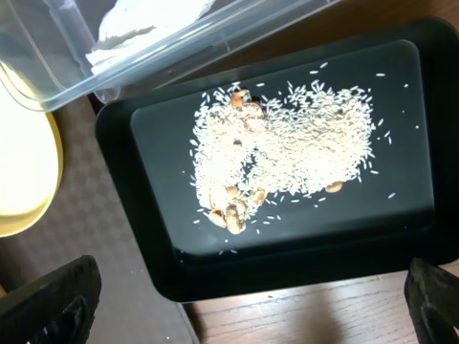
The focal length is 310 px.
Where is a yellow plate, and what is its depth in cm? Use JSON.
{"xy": [4, 146], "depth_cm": 29.9}
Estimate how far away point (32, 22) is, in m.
0.22
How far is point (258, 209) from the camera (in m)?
0.29
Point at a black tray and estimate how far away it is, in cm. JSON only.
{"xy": [307, 249], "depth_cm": 29.8}
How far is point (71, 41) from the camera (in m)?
0.26
